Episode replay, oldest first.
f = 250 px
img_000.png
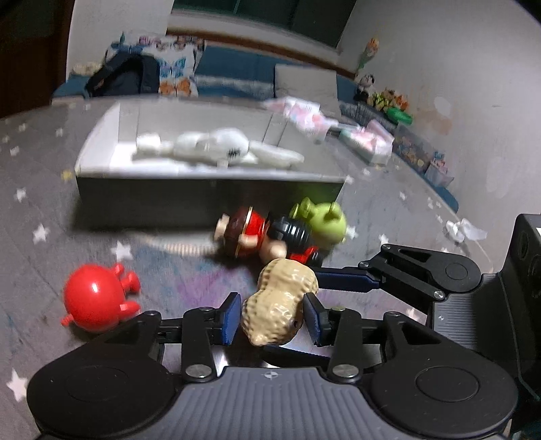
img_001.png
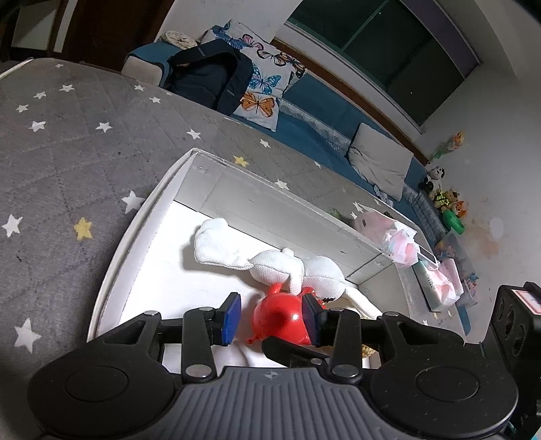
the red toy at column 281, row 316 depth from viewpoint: 173 millimeters
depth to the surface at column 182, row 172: 199 millimeters
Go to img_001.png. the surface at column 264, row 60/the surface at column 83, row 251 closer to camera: the surface at column 83, row 251
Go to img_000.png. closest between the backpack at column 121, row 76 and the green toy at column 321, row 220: the green toy
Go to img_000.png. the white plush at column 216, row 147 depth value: 311 millimeters
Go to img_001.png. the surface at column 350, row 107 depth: 1669 millimeters
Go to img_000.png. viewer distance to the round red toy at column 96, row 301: 129 millimeters
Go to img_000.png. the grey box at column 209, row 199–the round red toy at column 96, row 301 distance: 138 millimeters
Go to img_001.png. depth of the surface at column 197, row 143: 337 millimeters
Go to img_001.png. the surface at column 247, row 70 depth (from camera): 961 millimeters
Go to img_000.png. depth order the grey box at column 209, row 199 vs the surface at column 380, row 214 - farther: the surface at column 380, row 214
